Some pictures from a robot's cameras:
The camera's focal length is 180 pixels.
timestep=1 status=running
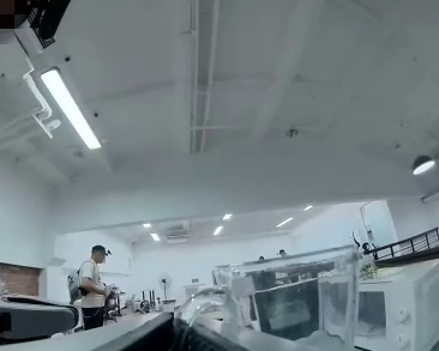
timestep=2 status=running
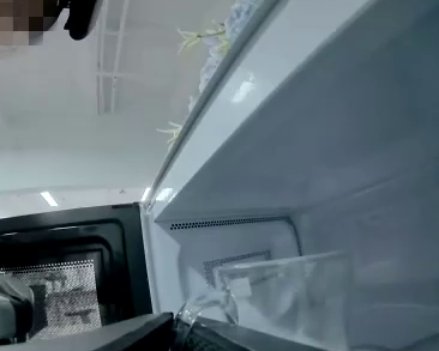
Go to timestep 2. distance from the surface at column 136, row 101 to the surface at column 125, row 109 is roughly 0.24 m
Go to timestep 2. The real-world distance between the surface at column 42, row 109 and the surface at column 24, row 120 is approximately 0.33 m.
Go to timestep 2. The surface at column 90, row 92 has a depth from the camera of 2.27 m.
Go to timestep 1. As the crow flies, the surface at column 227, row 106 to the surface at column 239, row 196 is 1.55 m.
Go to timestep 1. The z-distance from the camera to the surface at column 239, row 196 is 3.40 m.
